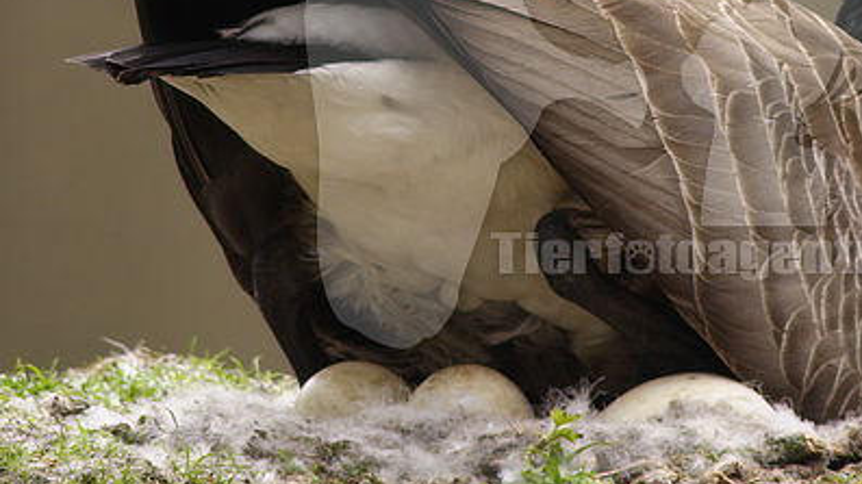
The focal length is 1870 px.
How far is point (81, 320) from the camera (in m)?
1.35
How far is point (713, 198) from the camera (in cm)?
92.4
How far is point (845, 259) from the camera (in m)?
0.96
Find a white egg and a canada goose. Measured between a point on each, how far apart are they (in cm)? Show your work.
White egg: at (685, 396), depth ≈ 94.1 cm
Canada goose: at (622, 126), depth ≈ 91.4 cm
Gap in the image plane ≈ 13.9 cm
Depth gap = 94.1 - 91.4 = 2.7 cm
Total distance = √(gap in the image plane² + depth gap²) = √(13.9² + 2.7²) = 14.2 cm
